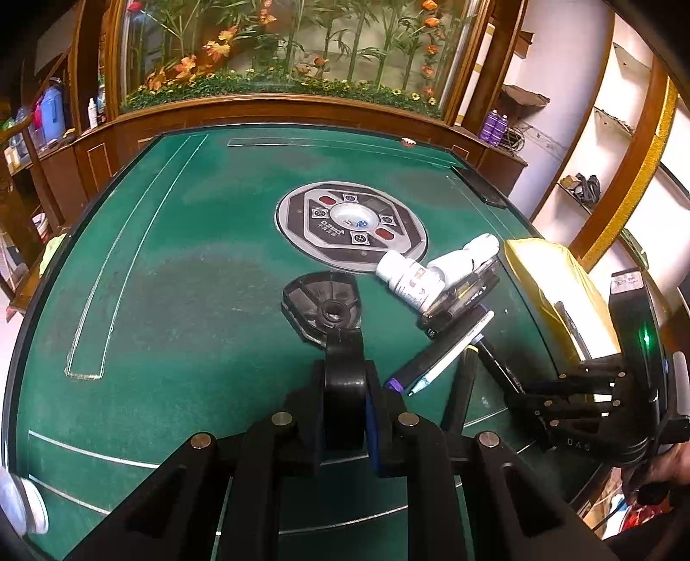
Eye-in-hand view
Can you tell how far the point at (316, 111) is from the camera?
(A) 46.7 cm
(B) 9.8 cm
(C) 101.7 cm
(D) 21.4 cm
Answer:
C
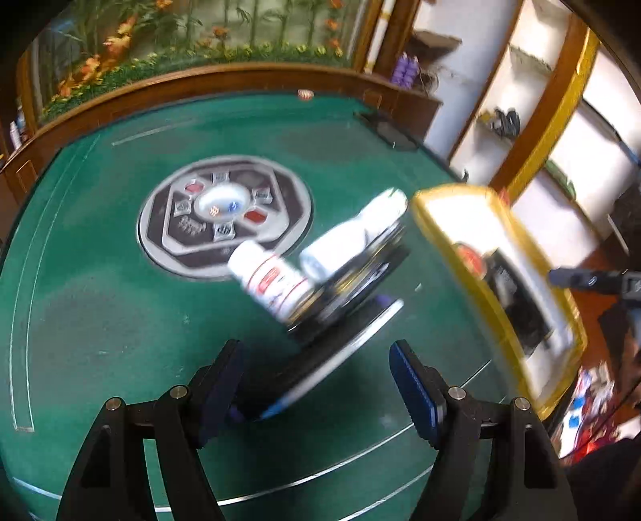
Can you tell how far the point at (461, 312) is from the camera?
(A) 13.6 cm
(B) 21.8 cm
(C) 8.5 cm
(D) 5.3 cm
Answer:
B
